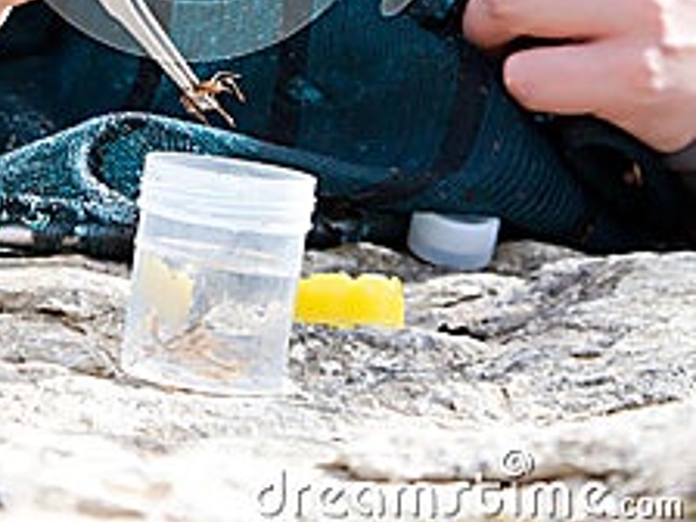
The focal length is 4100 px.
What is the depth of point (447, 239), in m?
1.333
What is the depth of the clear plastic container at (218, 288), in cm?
114.6
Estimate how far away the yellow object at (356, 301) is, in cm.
121.7
